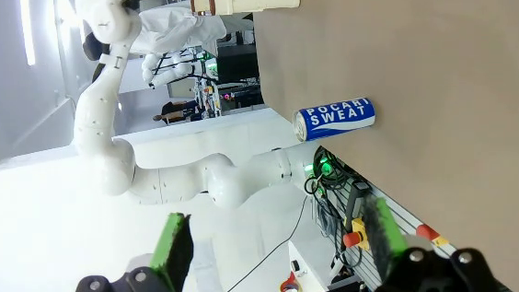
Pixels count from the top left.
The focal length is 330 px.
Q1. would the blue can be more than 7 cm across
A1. No.

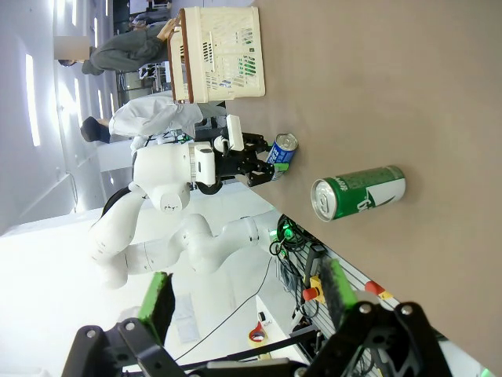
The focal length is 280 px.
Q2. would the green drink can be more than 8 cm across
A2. No.

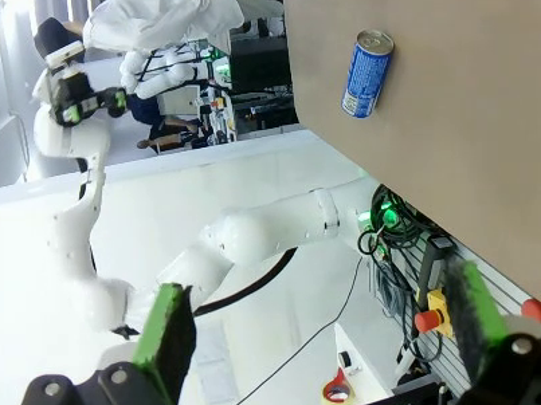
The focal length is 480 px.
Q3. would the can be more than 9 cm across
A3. No.

